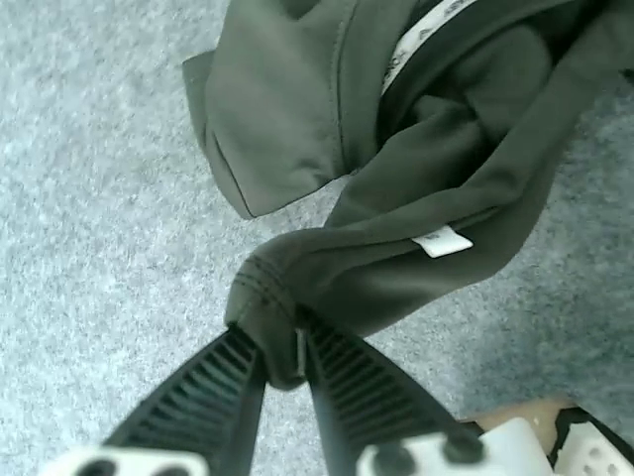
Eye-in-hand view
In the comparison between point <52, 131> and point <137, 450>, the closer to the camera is point <137, 450>.
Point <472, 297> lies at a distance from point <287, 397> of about 11.5 cm.
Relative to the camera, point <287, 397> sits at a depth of 25.1 cm.
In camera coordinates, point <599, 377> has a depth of 21.7 cm.
